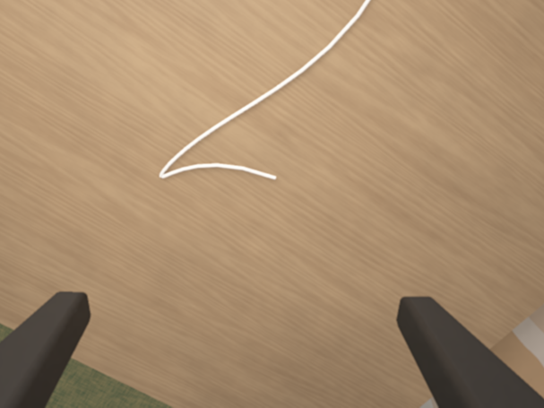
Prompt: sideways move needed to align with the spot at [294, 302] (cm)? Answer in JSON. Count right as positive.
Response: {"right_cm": 5.3}

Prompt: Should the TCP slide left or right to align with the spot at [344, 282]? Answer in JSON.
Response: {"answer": "right"}

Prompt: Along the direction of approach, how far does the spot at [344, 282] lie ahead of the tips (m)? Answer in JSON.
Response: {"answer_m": 0.270}

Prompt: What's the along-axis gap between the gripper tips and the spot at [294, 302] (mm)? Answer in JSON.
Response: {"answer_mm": 269}

